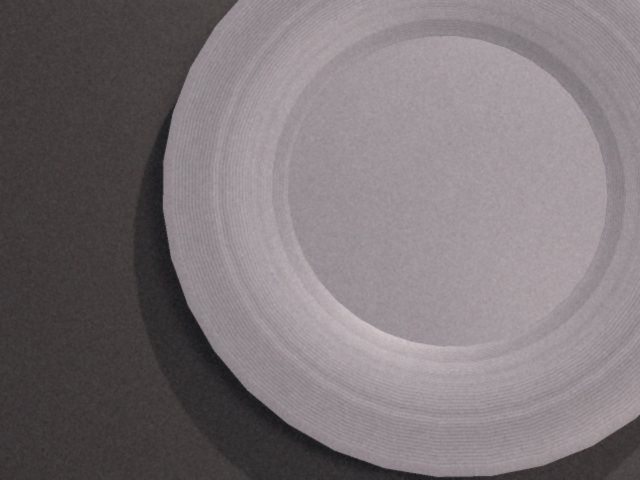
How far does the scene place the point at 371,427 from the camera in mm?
293

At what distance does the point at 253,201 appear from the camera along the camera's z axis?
0.310 m

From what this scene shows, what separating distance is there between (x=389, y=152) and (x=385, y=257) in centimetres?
3.8

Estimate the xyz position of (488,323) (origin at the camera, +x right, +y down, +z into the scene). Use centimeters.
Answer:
(5.8, 2.9, 30.7)

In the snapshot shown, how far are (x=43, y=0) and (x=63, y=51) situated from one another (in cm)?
2.2

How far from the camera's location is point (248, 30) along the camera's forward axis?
1.039 ft

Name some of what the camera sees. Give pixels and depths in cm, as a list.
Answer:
- plate [418, 222]: 31.4 cm

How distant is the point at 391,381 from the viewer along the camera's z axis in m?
0.298

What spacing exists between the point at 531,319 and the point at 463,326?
0.023m

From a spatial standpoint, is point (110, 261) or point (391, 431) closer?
point (391, 431)

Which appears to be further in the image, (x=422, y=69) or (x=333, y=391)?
(x=422, y=69)

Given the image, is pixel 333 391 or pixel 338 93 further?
pixel 338 93

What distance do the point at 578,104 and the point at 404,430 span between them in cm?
13.1

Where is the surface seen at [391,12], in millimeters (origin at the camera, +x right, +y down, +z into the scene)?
(26, -82, 323)

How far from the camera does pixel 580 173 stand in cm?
31.6

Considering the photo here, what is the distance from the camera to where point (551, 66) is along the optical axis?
0.322 m

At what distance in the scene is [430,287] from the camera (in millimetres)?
310

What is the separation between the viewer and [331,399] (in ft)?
0.967
